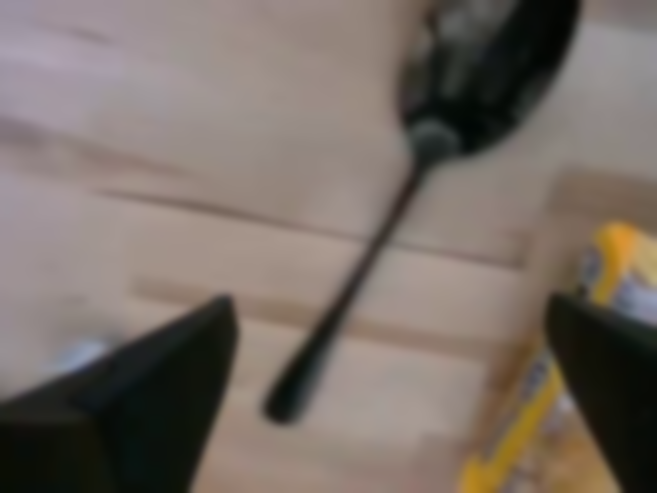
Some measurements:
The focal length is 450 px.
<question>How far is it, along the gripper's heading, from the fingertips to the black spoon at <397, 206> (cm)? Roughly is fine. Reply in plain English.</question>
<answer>About 6 centimetres along the axis.</answer>
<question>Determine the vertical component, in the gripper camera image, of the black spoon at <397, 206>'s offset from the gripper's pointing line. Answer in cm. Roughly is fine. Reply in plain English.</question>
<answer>I'd say 1 centimetre up.</answer>
